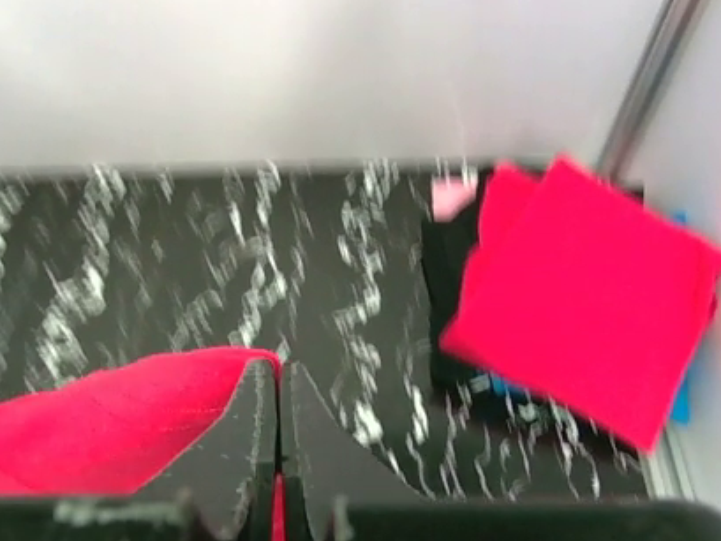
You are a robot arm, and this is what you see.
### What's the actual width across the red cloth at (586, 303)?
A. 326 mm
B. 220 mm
B

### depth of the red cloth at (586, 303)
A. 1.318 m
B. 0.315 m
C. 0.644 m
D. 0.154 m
C

